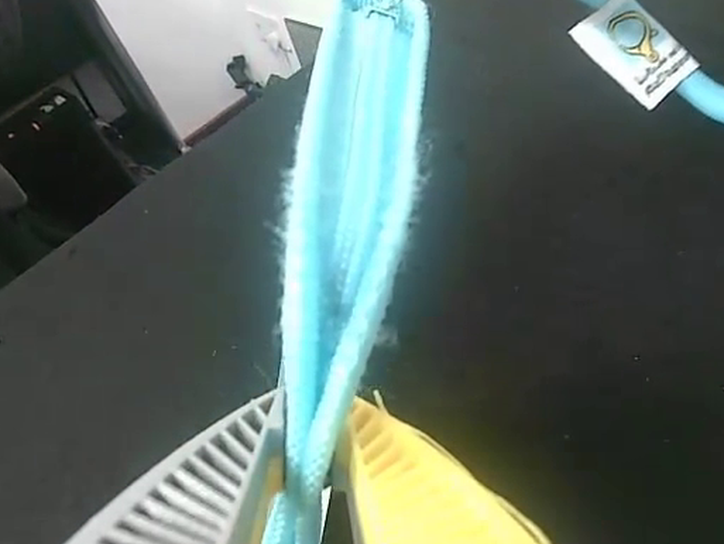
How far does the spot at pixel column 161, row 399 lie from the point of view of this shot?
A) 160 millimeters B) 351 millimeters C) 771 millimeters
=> B
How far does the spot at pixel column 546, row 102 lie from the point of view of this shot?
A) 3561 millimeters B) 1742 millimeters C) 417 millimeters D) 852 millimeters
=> C
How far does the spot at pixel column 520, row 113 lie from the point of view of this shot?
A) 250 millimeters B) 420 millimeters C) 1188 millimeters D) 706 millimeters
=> B
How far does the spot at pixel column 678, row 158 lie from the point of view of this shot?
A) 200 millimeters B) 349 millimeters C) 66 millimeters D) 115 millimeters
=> B
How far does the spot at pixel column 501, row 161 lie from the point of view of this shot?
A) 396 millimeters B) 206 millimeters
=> A
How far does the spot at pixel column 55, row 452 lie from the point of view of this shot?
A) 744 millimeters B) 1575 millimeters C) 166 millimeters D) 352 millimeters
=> D
